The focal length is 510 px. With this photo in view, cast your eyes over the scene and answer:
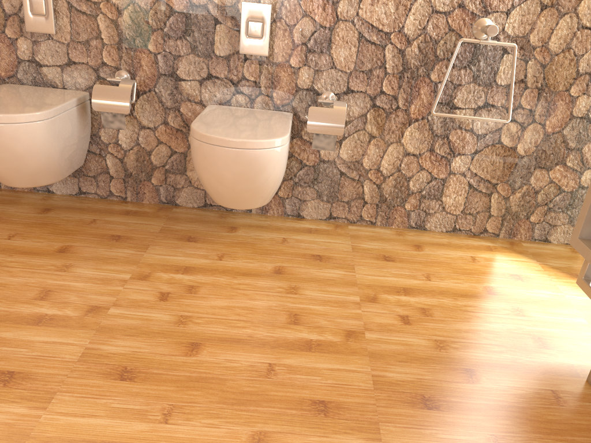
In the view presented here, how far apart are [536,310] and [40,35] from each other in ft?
7.39

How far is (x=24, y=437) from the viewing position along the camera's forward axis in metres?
1.18

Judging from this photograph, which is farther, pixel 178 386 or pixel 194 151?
pixel 194 151

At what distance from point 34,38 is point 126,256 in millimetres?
1006

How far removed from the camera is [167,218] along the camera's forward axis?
232cm

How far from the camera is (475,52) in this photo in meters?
2.10

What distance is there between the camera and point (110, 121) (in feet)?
6.97

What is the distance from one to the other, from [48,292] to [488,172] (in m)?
1.86

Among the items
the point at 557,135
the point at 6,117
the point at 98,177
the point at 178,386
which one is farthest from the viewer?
the point at 98,177

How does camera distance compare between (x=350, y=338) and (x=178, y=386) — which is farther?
(x=350, y=338)

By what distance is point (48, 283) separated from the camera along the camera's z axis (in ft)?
5.77

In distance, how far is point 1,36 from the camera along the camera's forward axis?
6.97 feet

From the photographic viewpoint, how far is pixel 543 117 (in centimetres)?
220

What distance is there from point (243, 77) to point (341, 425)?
4.80ft

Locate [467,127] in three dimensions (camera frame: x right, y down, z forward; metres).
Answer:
(0.75, -0.41, 2.23)

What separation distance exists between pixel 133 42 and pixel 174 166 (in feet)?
1.80

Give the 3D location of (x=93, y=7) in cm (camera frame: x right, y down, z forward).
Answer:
(-82, -87, 207)

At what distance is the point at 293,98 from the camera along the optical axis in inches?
86.5

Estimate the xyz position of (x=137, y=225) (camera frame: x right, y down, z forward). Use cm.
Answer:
(-69, 2, 223)

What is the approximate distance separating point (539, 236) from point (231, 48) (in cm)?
166

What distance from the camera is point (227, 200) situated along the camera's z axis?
6.53 feet

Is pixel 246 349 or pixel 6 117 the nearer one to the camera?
pixel 246 349

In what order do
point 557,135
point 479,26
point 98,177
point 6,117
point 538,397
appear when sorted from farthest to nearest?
point 98,177 → point 557,135 → point 479,26 → point 6,117 → point 538,397
